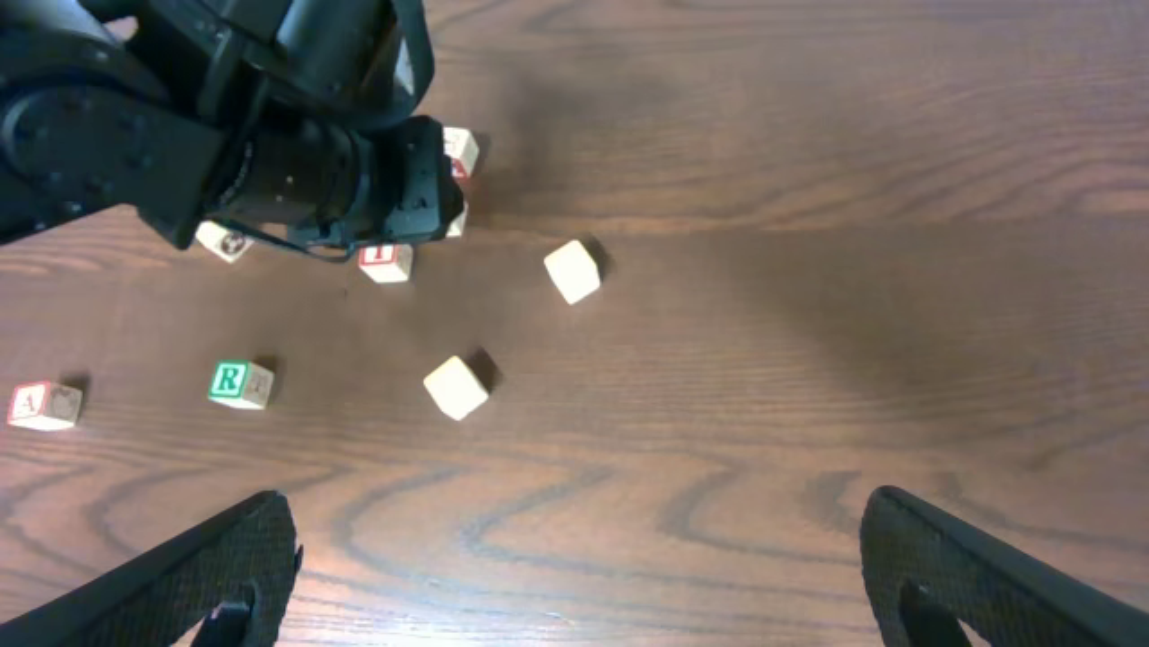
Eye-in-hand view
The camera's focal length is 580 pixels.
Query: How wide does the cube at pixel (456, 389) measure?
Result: 1.3 in.
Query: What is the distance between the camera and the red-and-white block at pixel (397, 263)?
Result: 18.1 in.
